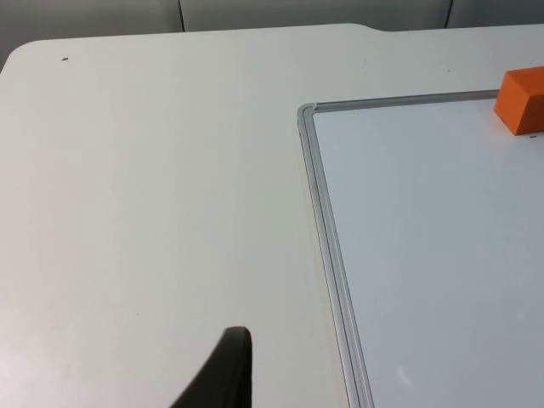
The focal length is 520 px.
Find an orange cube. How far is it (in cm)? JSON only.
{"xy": [522, 99], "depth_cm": 53.8}
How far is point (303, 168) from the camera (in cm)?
54.4
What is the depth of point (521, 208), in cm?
49.5
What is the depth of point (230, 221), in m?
0.500
